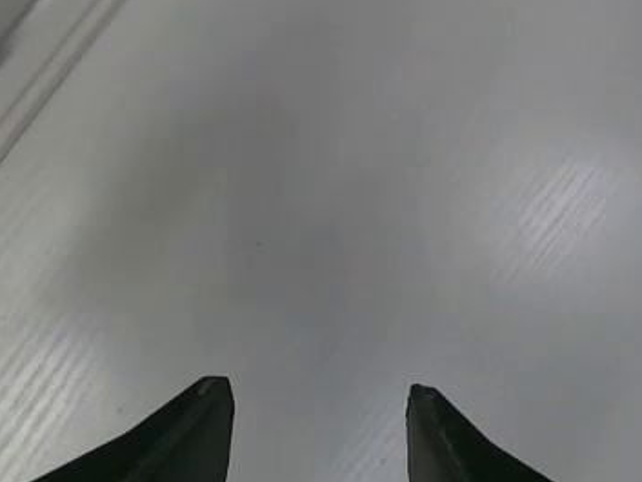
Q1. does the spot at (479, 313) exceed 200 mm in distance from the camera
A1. yes

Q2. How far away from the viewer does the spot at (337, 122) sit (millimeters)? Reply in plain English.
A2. Its depth is about 273 mm.

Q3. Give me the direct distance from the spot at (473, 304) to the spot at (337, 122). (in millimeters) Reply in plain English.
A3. About 90 mm apart.

